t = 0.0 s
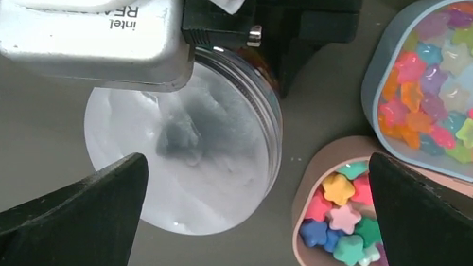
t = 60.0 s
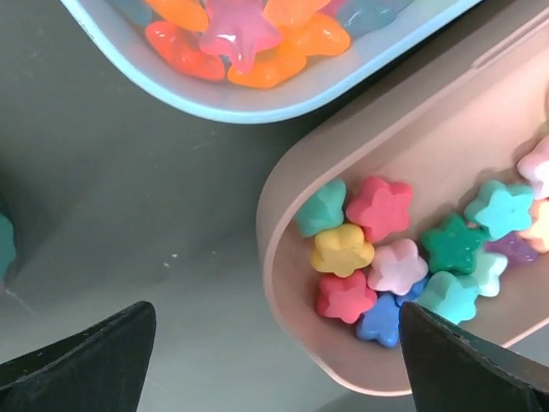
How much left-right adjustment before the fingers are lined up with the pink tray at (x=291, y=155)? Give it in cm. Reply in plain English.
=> Estimate: 0.5 centimeters to the right.
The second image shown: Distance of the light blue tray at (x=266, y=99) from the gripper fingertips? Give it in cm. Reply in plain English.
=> 7.5 centimeters, roughly.
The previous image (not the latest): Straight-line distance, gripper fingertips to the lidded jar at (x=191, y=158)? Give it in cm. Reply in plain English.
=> Roughly 2.6 centimeters.
